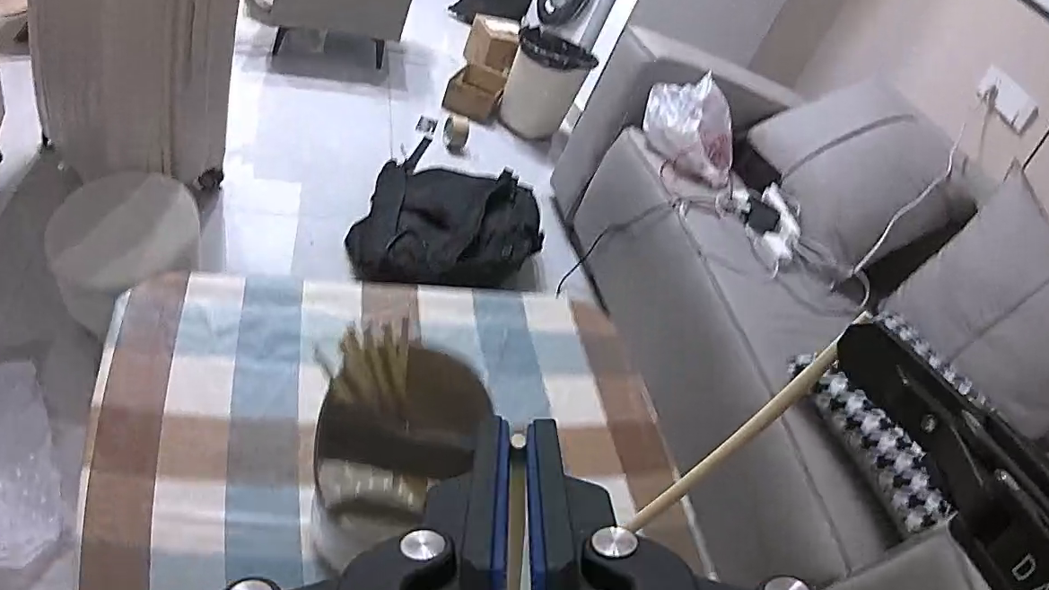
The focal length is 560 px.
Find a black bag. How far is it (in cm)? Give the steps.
Location: (443, 226)
Opposite edges: (368, 209), (540, 218)
Apparent size = sqrt((540 - 368)**2 + (218 - 209)**2) = 172 px
Physical size ~ 36.5 cm
Distance from the camera = focal length * physical size / apparent size = 560 * 36.5 / 172 = 118.8 cm
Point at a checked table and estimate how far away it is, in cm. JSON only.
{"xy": [200, 407], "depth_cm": 42.8}
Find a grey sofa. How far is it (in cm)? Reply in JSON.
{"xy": [739, 263], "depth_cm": 90.7}
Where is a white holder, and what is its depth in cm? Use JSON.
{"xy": [371, 497], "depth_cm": 33.3}
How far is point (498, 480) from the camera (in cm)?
9.6
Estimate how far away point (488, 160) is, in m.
1.49
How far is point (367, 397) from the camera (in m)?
0.34
